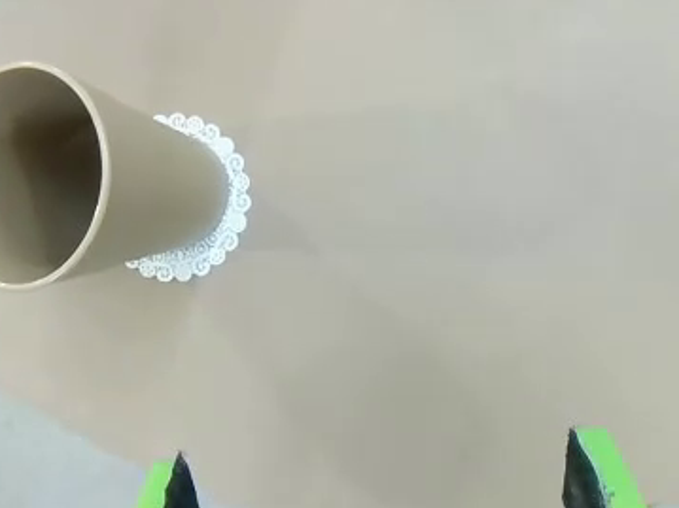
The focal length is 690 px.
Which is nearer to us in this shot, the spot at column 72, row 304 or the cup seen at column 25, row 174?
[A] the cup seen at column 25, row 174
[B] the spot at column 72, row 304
[A] the cup seen at column 25, row 174
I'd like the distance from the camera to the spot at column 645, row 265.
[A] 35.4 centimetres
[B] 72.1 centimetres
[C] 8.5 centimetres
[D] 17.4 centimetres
[A] 35.4 centimetres
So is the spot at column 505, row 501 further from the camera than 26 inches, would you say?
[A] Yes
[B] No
[B] No
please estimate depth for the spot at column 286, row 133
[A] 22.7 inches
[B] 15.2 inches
[B] 15.2 inches
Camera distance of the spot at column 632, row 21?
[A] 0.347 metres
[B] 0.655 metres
[A] 0.347 metres
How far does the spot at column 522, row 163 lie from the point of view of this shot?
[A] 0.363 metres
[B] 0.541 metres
[A] 0.363 metres
